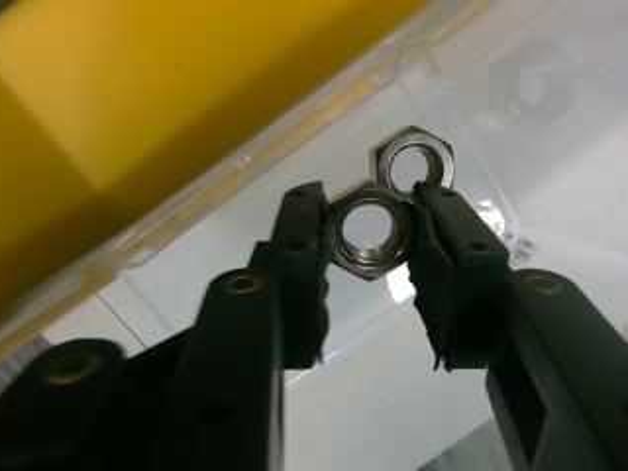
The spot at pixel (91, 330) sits 36 cm from the camera.
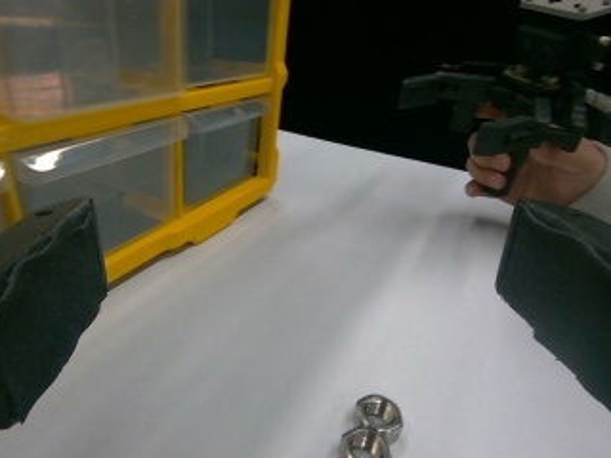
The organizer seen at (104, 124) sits 22 cm from the camera.
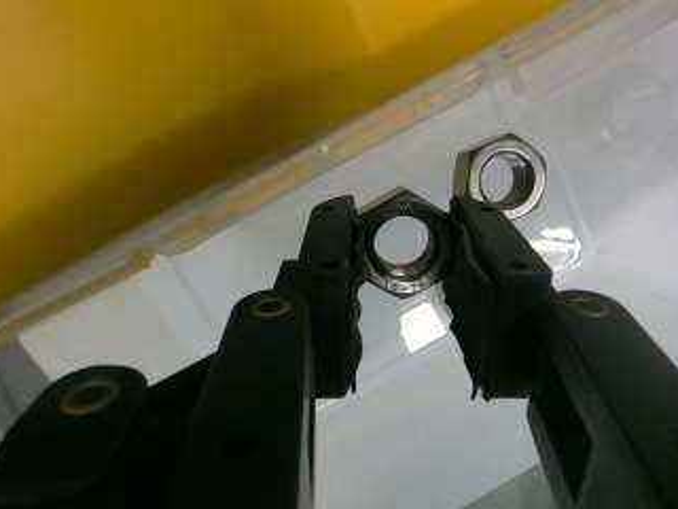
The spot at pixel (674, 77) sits 34 cm from the camera.
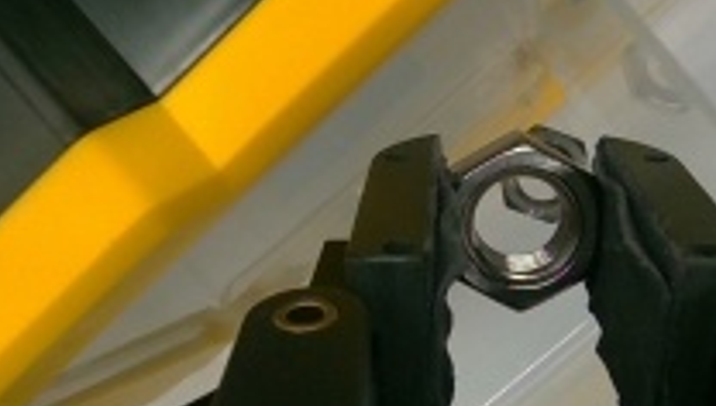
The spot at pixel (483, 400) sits 40 cm from the camera.
